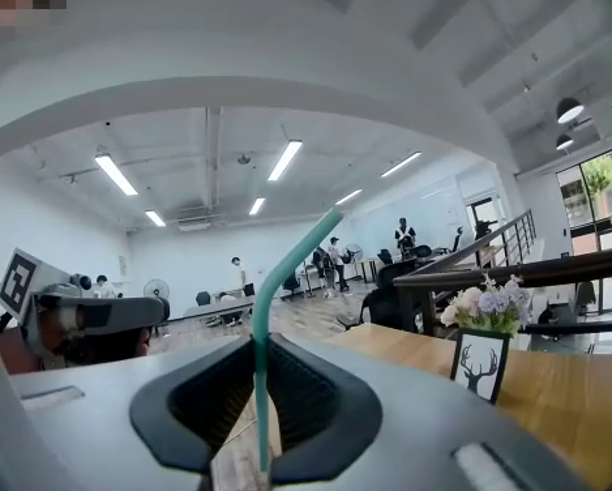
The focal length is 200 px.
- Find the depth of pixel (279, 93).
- Roughly 0.97 meters
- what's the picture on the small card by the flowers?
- A black antlered deer head.
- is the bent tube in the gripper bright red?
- No, it's teal green.
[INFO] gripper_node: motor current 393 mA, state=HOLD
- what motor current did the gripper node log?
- 393 mA
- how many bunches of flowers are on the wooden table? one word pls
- One
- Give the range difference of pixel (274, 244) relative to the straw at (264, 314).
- Roughly 5.75 meters
